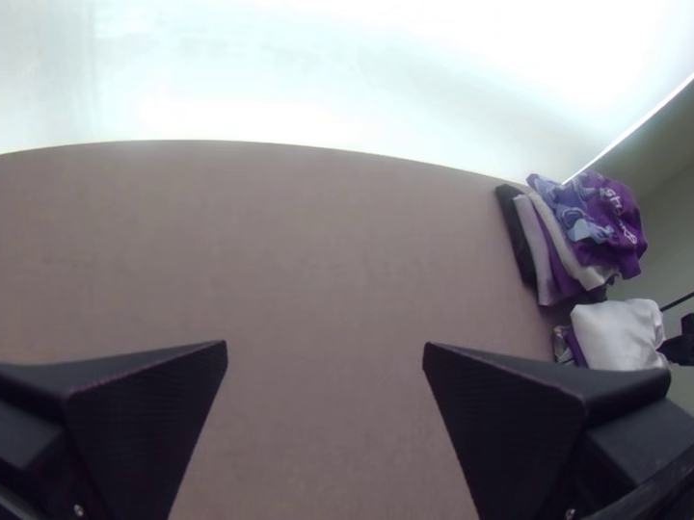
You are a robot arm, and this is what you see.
Input: What's the camera depth reading for the spot at (138, 12)?
Output: about 9.5 inches
Input: does the spot at (500, 228) sit further than 40 inches away from the lens
Return a boolean.
Output: false
Input: I wonder if the spot at (565, 127) is further away from the camera than the spot at (187, 401). Return a boolean.
Output: true
